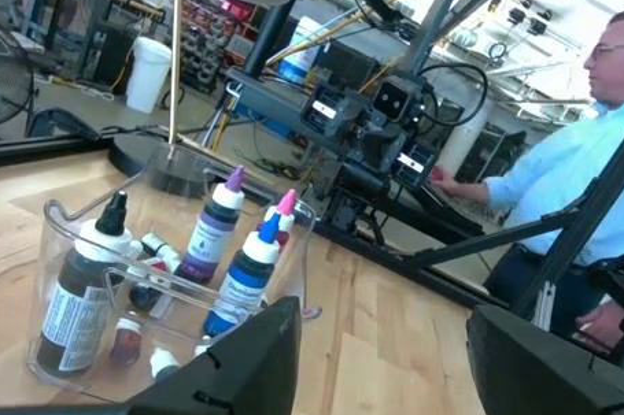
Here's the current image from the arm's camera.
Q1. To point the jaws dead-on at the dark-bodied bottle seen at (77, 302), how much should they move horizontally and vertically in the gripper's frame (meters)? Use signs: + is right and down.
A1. (-0.168, 0.064)

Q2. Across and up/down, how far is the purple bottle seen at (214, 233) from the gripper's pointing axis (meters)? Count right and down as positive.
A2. (-0.141, 0.083)

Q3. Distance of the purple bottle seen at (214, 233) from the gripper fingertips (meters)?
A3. 0.353

